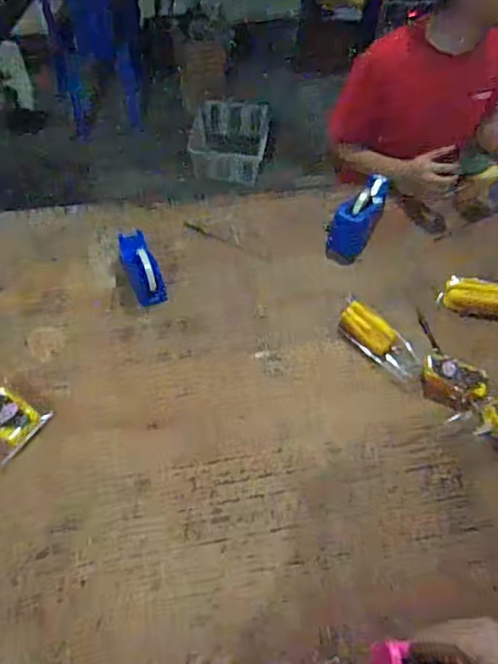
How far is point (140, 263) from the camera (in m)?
1.170
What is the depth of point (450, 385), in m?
1.059
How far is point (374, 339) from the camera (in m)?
1.116
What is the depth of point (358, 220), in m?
1.274
